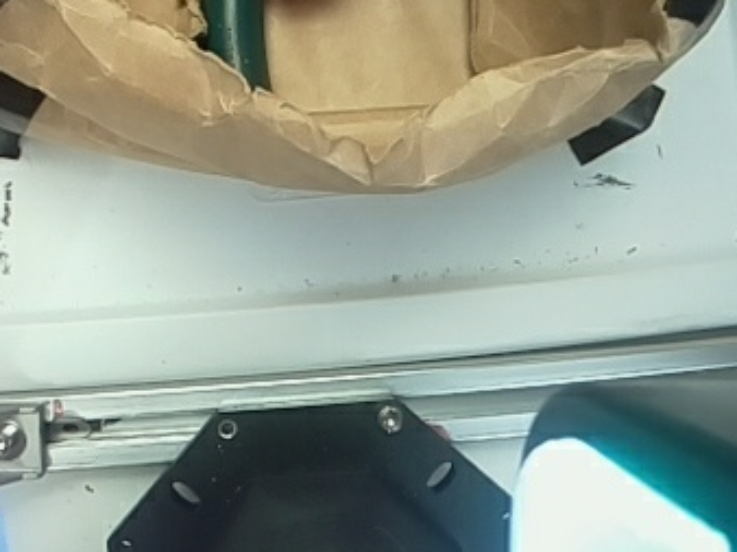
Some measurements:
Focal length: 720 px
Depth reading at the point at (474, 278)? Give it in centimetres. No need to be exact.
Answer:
28 centimetres
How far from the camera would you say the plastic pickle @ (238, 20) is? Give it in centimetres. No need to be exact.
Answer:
24 centimetres
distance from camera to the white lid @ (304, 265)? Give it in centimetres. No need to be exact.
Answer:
27 centimetres
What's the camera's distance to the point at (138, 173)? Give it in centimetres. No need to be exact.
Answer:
26 centimetres
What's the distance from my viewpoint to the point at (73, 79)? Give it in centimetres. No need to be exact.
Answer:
15 centimetres
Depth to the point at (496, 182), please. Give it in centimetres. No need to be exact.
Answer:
28 centimetres
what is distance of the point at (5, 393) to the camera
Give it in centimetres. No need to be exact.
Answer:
25 centimetres
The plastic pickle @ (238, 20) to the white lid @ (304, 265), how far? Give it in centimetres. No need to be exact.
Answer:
9 centimetres
